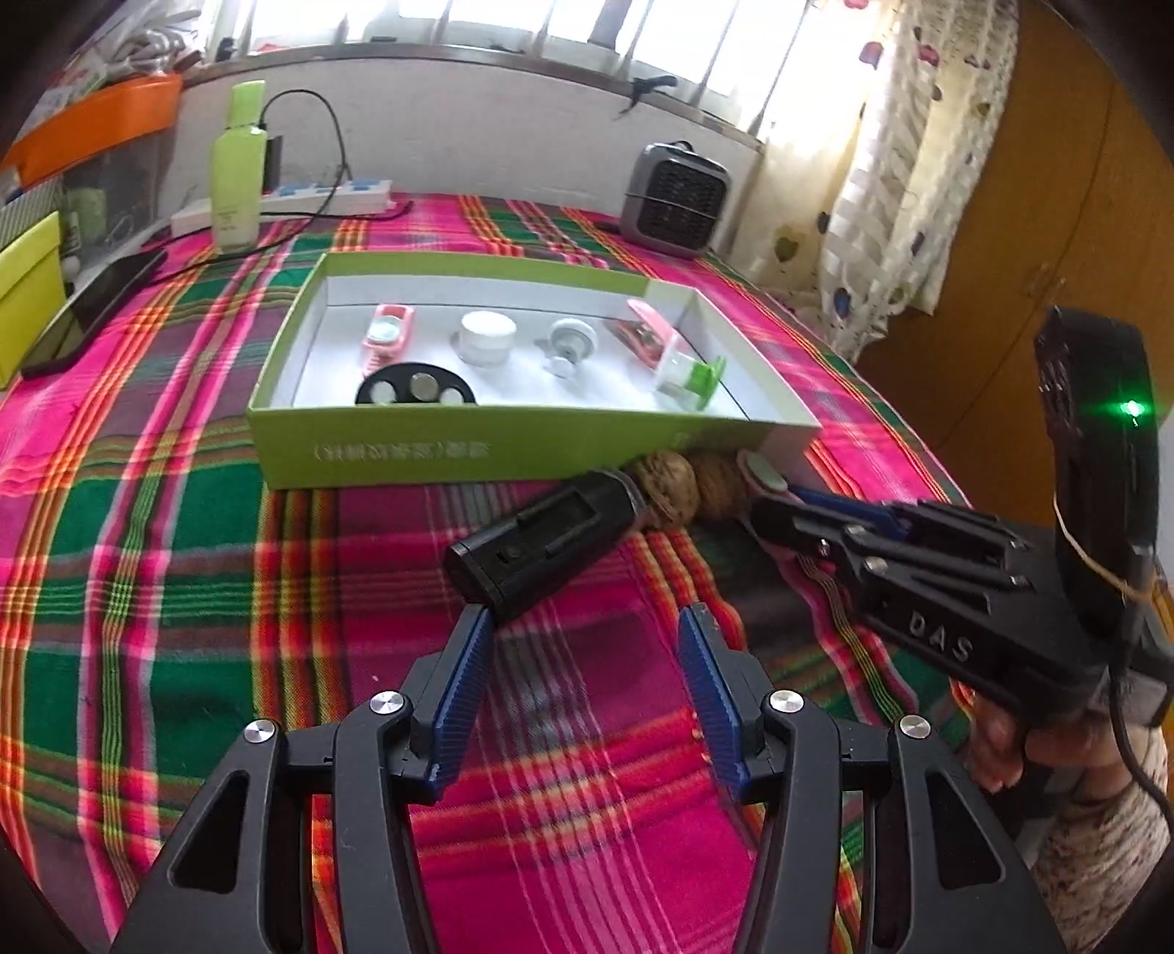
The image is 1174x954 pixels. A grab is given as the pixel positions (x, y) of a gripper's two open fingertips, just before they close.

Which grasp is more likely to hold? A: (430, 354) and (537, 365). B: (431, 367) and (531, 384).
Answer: A

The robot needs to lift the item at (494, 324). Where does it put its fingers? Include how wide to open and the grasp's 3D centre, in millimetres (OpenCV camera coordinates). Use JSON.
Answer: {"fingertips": [[438, 345], [531, 357]], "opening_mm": 48, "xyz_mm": [-51, -74, 215]}

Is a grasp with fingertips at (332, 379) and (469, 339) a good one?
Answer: No

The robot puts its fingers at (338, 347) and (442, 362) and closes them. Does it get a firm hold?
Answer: Yes

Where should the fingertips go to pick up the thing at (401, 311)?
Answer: [[349, 353], [430, 357]]

